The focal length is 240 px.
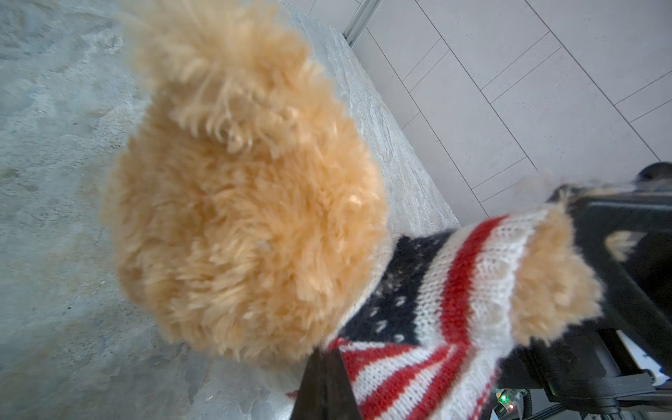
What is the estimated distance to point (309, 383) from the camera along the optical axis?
7.1cm

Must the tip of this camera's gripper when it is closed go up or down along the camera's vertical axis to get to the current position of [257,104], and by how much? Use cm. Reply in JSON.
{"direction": "up", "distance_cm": 7.8}

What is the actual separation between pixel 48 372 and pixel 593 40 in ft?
2.606

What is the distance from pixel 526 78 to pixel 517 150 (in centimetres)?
13.4

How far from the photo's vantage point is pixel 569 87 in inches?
17.68

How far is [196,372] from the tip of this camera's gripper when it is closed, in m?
0.120

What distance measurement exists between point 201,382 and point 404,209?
0.377 meters

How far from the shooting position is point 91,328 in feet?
0.470

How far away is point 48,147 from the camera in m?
0.171

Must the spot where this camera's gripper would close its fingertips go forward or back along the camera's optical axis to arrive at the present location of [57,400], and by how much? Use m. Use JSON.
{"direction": "forward", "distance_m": 0.030}

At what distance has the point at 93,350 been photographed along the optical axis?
0.458ft

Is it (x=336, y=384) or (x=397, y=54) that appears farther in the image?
(x=397, y=54)

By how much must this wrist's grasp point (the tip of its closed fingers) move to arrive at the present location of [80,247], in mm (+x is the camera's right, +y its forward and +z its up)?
(-162, 62, 36)

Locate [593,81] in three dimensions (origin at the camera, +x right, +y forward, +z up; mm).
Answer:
(492, 430, 242)

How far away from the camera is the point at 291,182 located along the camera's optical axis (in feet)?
0.213

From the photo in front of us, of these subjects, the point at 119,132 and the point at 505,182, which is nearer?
the point at 119,132

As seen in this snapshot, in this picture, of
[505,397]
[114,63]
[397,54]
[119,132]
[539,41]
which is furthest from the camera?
[397,54]

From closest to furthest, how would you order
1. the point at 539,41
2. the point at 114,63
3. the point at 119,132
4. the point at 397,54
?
the point at 119,132 < the point at 114,63 < the point at 539,41 < the point at 397,54

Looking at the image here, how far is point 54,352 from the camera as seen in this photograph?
131 millimetres

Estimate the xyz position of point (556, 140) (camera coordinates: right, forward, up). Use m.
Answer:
(0.469, 0.473, 0.156)

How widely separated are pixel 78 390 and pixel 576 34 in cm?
78.8

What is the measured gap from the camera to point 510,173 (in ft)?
1.738

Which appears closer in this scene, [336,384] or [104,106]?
[336,384]

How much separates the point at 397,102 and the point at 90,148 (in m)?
0.676

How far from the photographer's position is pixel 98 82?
21.3 cm

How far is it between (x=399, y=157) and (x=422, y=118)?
189 millimetres

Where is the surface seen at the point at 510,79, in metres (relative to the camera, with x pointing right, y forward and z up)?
(0.399, 0.502, 0.287)
